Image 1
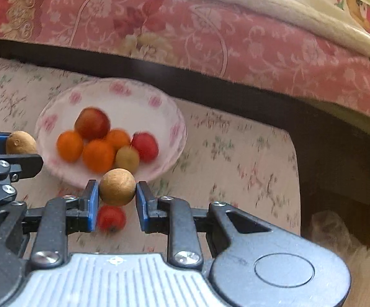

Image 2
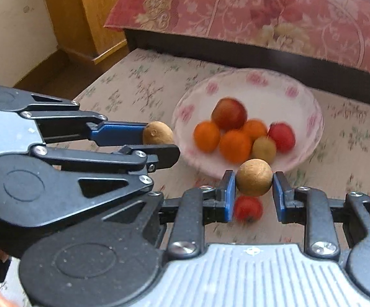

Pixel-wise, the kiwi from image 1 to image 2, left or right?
right
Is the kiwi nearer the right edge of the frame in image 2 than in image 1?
yes
